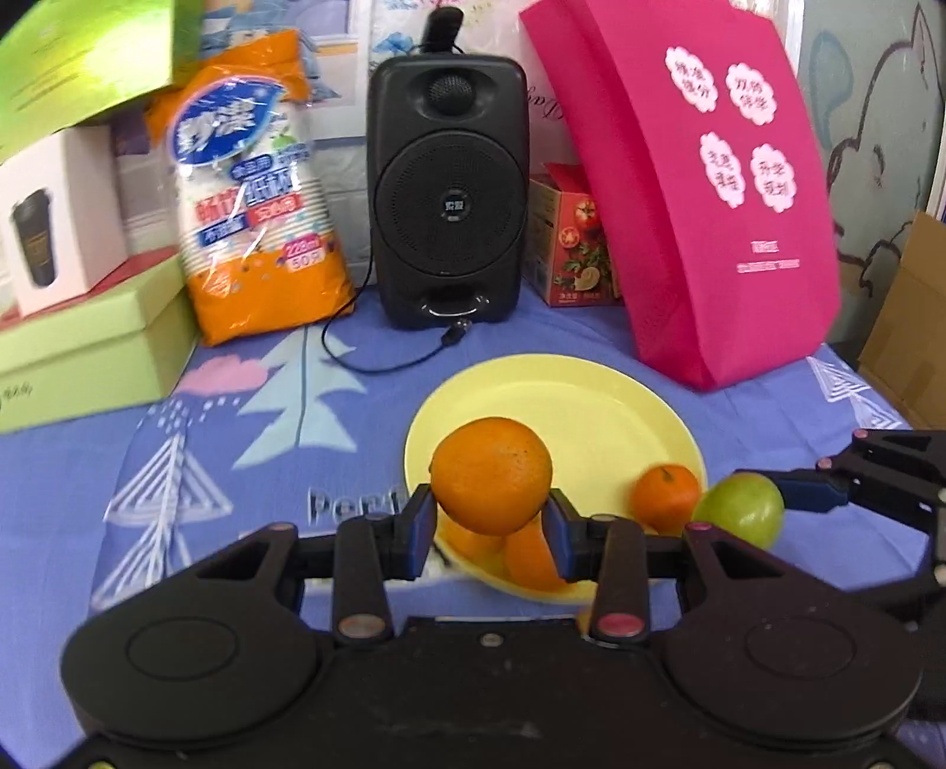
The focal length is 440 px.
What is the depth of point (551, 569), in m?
0.189
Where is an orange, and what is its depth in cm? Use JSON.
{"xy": [491, 471], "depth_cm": 13.6}
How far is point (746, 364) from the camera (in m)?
0.334
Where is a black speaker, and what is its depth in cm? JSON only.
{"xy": [448, 118], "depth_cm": 28.0}
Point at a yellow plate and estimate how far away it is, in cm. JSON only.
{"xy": [602, 425], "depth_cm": 30.2}
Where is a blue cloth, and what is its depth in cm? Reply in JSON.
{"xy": [264, 433], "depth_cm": 27.1}
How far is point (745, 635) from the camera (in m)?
0.052
